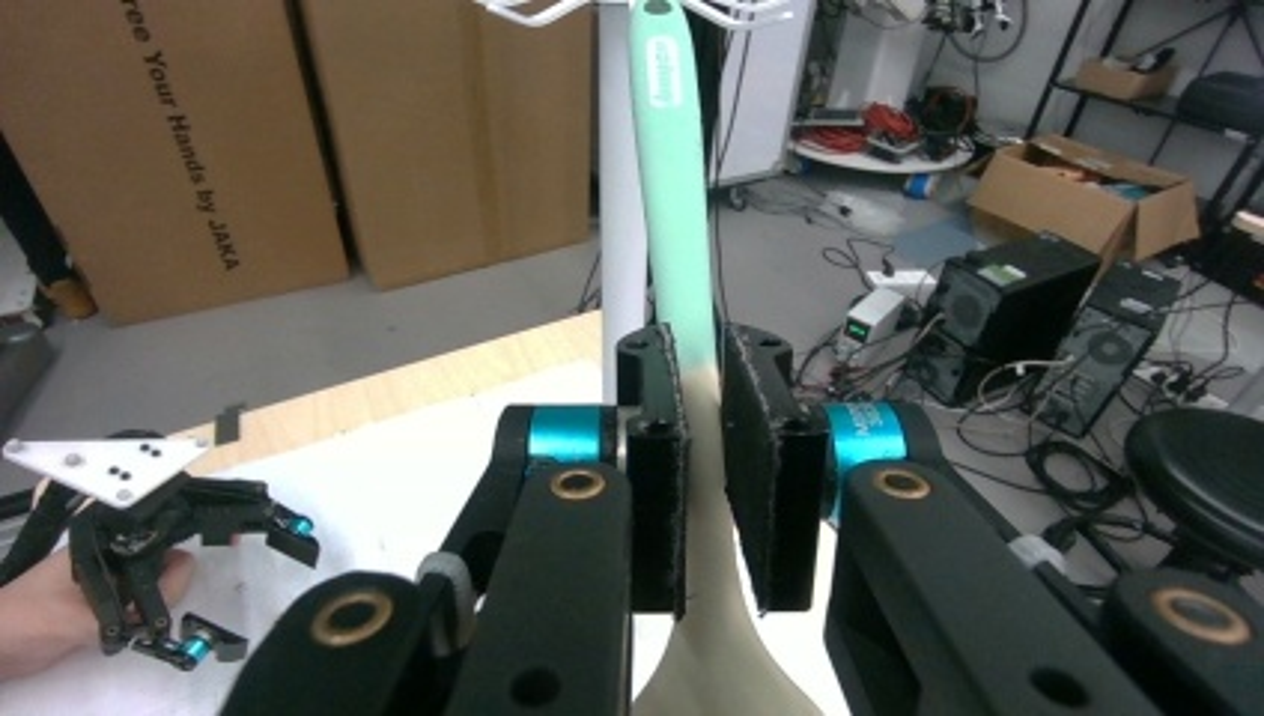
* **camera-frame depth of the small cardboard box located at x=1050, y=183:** 224.8 cm
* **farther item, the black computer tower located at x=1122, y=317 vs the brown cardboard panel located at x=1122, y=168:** the brown cardboard panel
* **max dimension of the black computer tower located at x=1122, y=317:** 42.1 cm
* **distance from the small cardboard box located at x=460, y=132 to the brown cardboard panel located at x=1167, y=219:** 231.9 cm
